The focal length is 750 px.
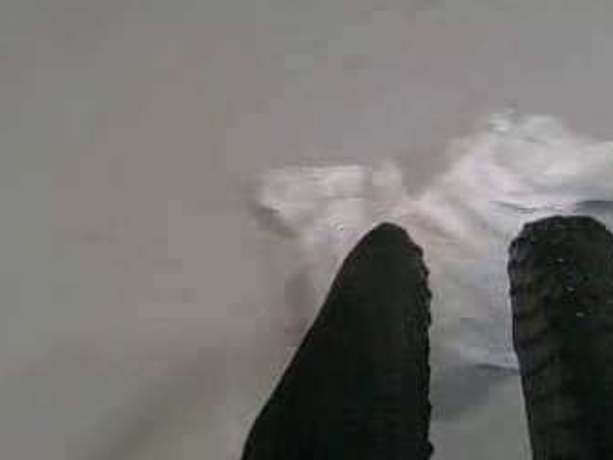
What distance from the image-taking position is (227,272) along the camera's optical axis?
0.642ft

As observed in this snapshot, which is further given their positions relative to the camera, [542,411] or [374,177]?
[374,177]

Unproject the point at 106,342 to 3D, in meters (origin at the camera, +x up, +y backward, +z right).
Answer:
(-0.027, -0.189, -0.048)

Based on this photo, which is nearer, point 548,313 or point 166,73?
point 548,313

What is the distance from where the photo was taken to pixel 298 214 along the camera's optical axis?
0.653ft

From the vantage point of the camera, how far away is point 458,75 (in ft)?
0.77

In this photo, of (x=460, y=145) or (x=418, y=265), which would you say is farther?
(x=460, y=145)

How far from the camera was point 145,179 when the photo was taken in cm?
22.9

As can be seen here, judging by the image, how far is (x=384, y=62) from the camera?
0.815ft

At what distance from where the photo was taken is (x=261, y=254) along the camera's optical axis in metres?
0.20

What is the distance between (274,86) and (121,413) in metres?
0.12

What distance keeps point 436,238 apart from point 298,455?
11.4 centimetres

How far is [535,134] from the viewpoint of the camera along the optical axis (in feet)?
0.64

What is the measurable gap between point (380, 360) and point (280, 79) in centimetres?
19.5

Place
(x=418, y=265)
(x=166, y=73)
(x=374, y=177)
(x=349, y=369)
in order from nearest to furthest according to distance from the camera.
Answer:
1. (x=349, y=369)
2. (x=418, y=265)
3. (x=374, y=177)
4. (x=166, y=73)

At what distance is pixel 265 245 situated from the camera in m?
0.20

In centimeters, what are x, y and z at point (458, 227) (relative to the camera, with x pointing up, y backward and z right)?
(0.0, -17.3, 3.6)

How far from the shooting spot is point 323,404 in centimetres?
6.6

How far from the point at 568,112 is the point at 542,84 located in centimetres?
1.6

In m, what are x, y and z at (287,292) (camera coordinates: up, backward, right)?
(-0.016, -0.187, -0.004)

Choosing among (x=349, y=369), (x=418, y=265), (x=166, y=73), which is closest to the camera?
(x=349, y=369)

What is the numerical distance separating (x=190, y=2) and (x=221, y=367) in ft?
0.58
